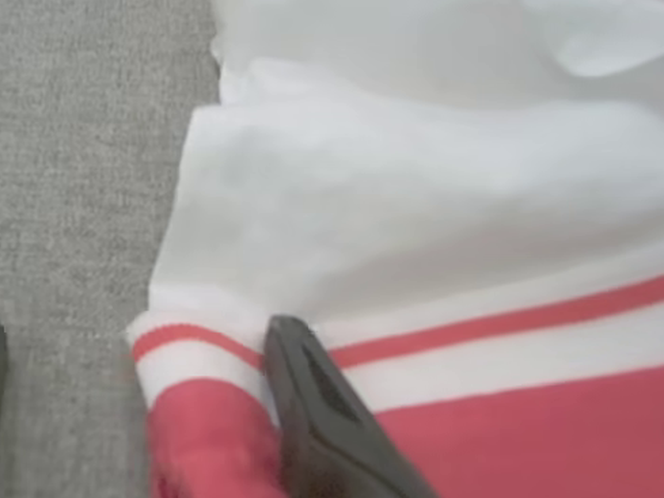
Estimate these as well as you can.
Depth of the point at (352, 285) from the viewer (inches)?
~4.3 in.

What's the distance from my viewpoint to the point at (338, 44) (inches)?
~5.2 in.

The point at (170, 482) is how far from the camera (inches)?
~3.1 in.

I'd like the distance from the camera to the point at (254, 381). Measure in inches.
~3.8 in.

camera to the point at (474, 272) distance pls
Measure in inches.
~4.4 in.

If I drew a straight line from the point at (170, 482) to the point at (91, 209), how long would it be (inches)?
~2.1 in.

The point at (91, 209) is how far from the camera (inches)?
~4.4 in.

